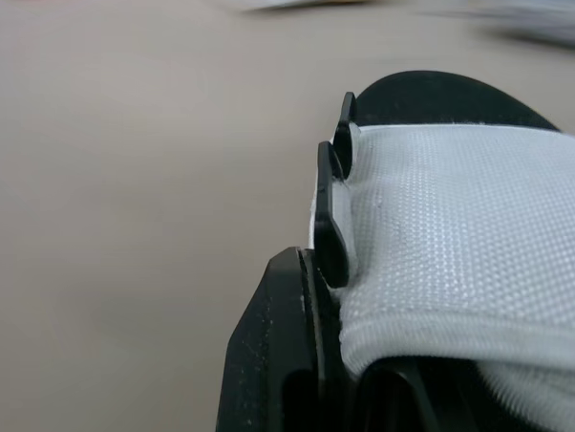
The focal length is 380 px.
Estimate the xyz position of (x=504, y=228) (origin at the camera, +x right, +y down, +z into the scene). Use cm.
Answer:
(4.2, 0.3, 7.3)

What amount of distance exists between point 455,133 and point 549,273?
6.3cm

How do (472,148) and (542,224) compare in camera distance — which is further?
(472,148)

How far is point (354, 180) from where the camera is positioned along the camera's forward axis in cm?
9.7

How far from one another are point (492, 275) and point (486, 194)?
0.028m

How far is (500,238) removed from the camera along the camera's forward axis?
71 mm

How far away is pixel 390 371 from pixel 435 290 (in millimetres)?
16

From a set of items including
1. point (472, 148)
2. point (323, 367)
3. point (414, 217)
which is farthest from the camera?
point (472, 148)

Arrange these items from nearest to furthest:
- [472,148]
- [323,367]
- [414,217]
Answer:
[323,367] → [414,217] → [472,148]

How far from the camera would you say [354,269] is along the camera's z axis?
0.226 ft

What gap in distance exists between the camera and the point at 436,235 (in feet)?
0.236

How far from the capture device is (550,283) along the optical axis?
62 millimetres

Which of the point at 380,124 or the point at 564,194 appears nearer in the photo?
the point at 564,194

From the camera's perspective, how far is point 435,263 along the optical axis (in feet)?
0.218

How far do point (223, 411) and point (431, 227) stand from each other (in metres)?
0.050

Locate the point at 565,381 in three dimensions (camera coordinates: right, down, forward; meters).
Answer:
(0.044, 0.026, 0.059)

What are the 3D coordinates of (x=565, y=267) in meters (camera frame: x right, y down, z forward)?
(0.048, 0.009, 0.065)

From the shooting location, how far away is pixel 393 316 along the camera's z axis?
60 millimetres

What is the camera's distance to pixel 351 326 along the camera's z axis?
6.1 cm

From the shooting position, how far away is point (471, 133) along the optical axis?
0.115 meters

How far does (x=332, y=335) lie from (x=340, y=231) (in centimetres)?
1.8
